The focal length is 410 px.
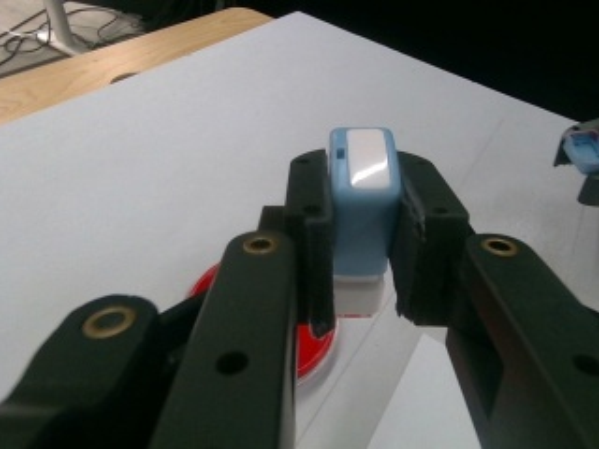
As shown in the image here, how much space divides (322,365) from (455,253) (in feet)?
0.465

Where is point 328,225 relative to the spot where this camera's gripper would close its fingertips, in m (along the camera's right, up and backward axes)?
(-0.007, -0.005, 0.030)

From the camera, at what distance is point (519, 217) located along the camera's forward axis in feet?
0.976

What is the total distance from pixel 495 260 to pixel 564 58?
2.643 ft

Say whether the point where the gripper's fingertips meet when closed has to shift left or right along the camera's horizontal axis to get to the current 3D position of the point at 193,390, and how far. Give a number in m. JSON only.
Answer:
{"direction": "left", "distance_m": 0.025}

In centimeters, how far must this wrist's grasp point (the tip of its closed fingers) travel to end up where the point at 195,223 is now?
17.1

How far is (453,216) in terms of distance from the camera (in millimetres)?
76

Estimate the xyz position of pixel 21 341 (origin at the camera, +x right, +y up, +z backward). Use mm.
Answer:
(-129, -55, -198)

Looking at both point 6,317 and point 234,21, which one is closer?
point 6,317

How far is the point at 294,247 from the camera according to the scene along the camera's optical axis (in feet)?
0.247

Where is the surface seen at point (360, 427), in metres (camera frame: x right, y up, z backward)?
(0.028, -0.093, -0.184)

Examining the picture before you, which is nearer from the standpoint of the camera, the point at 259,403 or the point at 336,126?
the point at 259,403

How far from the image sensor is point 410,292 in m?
0.082

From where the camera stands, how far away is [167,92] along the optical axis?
1.184 ft

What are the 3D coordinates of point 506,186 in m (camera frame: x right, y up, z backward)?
(0.172, 0.032, -0.325)

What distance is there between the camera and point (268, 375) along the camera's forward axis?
0.049m

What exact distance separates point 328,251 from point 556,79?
2.702 feet

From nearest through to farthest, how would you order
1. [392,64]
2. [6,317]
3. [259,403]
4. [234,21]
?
[259,403] < [6,317] < [392,64] < [234,21]

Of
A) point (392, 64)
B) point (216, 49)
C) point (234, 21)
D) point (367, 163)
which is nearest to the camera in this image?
point (367, 163)

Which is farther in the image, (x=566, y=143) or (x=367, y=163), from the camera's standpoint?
(x=566, y=143)

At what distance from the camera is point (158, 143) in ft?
1.021

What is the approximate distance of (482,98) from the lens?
0.430 meters

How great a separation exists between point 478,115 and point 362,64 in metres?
0.139

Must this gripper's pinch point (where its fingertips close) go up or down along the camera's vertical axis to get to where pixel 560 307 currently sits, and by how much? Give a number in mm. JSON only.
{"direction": "down", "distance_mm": 17}

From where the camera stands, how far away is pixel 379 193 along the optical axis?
0.090 m

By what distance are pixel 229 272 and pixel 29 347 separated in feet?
0.584

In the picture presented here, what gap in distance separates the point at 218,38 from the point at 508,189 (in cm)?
37.3
